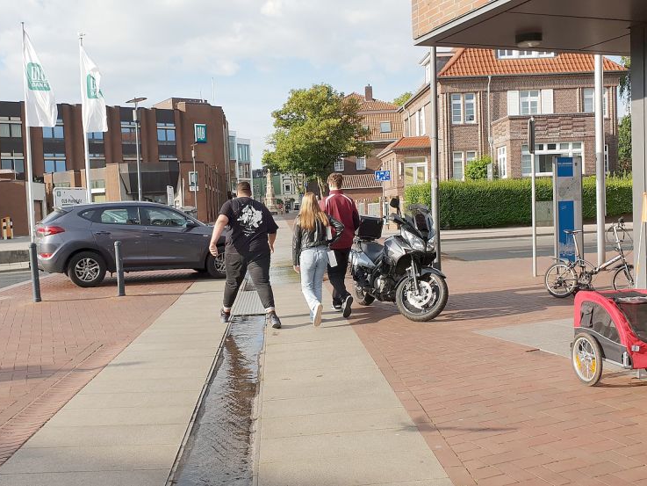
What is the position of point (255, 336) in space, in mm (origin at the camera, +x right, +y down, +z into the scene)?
(-786, 1080, 7941)

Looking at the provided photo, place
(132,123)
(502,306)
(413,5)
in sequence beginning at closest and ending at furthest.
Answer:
(413,5) → (502,306) → (132,123)

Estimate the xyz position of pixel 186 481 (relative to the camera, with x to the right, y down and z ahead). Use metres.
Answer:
(-0.75, 1.31, 3.75)

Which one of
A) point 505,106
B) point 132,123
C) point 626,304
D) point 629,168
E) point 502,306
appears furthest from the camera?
point 132,123

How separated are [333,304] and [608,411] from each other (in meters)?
5.08

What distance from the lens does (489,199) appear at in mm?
32107

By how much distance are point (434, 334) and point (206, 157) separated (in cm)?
7407

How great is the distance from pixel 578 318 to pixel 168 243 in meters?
9.59

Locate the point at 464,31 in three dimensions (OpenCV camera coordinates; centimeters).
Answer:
(145, -218, 714)

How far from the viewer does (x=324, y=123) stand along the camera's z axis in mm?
51276

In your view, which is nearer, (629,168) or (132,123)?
(629,168)

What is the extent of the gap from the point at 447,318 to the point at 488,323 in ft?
1.96

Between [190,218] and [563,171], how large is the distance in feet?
23.7

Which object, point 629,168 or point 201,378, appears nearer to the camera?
point 201,378

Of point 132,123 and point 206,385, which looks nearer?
point 206,385

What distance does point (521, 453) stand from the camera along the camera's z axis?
3.95 meters

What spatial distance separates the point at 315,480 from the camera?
143 inches

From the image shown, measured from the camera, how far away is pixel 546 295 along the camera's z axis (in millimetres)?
10351

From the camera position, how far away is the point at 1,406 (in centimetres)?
532

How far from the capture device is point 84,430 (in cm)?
454

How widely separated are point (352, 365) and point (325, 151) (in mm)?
46817

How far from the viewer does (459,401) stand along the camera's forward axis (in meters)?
4.98

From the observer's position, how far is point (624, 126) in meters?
66.5
